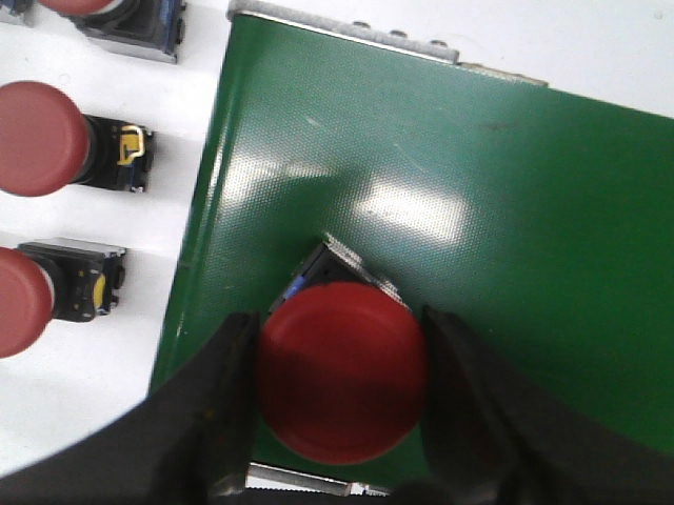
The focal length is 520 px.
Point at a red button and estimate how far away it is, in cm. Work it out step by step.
Pixel: (342, 351)
Edge pixels: (341, 283), (341, 463)
Size in the image = 463 - 283 = 180 px
True size ~ 3.8 cm
Distance = focal length * true size / size in the image = 520 * 3.8 / 180 = 11.0 cm
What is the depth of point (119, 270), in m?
0.24
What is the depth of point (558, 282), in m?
0.18
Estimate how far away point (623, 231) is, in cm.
18.0
